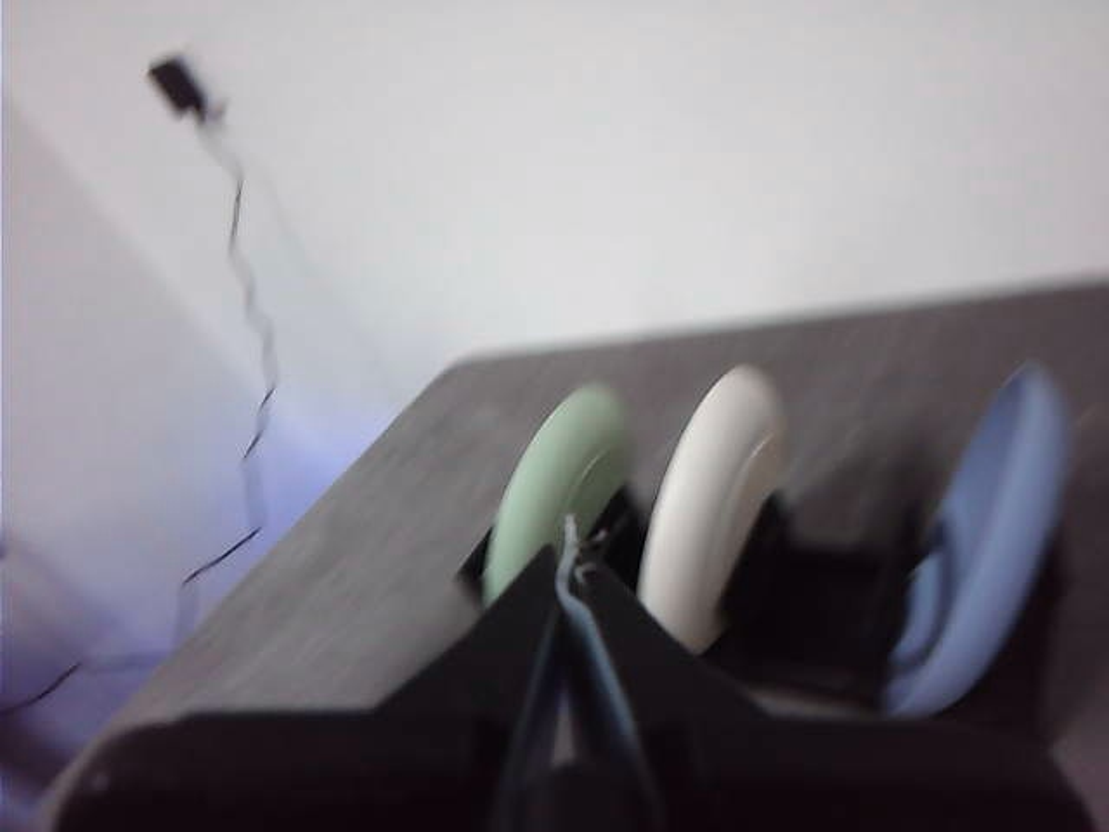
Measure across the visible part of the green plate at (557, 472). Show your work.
Physical size ≈ 19.9 cm
Edge pixels: (480, 596), (621, 401)
Size in pixels = √((621 − 480)² + (596 − 401)²) = 241 px
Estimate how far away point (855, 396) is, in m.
0.70
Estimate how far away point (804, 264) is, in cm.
81.4
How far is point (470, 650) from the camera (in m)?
0.09
